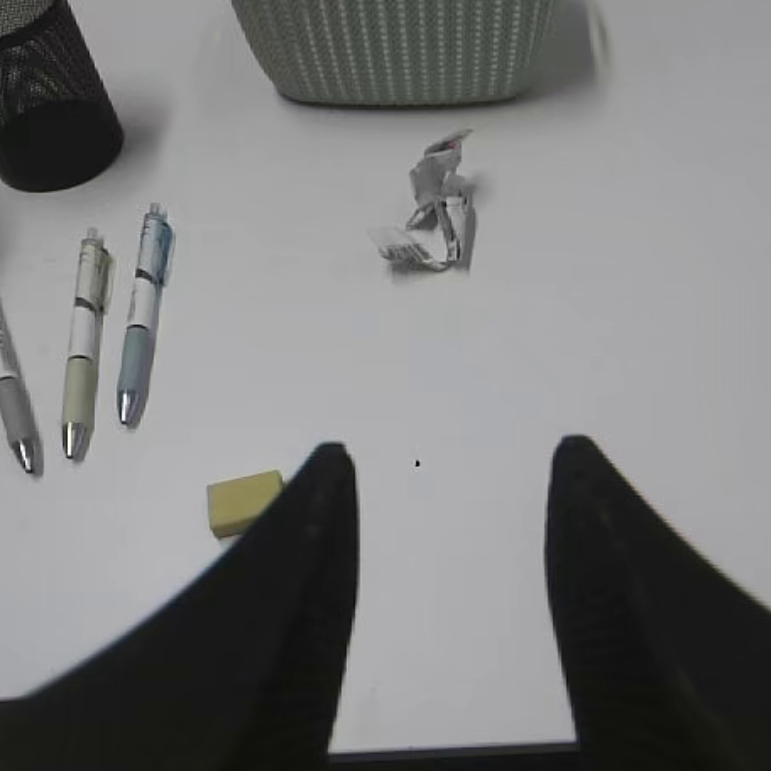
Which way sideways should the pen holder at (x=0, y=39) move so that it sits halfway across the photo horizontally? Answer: right
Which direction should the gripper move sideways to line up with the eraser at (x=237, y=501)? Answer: left
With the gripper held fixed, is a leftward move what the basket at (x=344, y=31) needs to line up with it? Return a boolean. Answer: False
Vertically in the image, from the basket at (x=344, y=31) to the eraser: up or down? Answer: down
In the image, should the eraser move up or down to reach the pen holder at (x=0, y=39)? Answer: up
